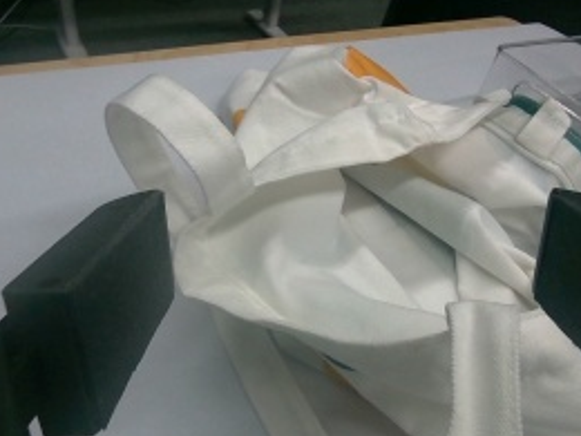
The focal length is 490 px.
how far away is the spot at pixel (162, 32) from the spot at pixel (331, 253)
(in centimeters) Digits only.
186.2
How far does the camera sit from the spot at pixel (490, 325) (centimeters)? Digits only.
13.6
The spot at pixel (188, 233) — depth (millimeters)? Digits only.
232
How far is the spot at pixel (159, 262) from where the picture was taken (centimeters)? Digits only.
9.6
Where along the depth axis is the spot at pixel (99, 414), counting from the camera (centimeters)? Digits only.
7.4
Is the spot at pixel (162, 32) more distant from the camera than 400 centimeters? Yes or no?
no
